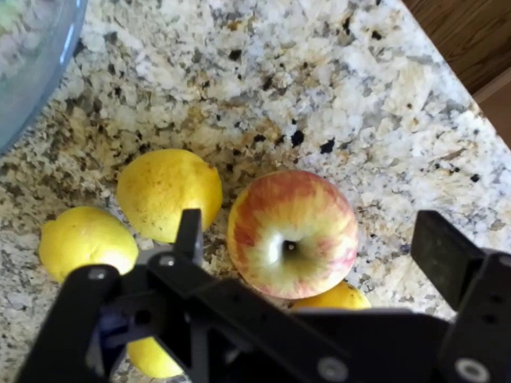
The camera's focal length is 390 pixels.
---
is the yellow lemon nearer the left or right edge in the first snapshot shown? left
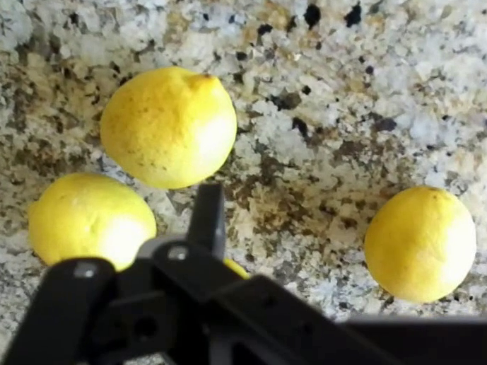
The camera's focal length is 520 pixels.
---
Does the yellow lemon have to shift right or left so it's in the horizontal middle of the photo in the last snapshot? right
